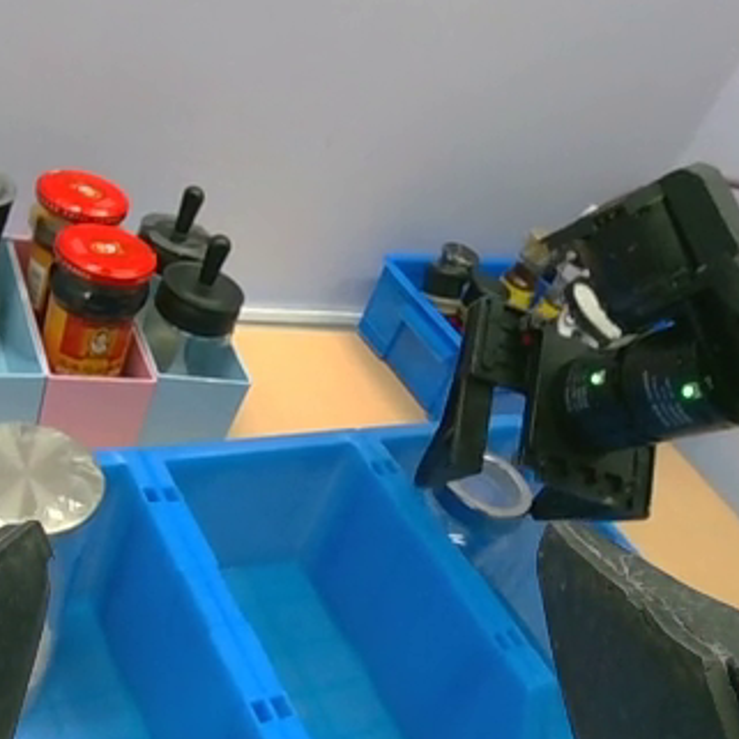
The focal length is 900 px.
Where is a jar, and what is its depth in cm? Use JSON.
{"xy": [104, 265], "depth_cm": 56.7}
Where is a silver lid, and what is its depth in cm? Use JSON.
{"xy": [12, 473], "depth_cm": 38.8}
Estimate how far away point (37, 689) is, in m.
0.47
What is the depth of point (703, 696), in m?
0.09
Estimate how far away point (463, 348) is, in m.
0.51
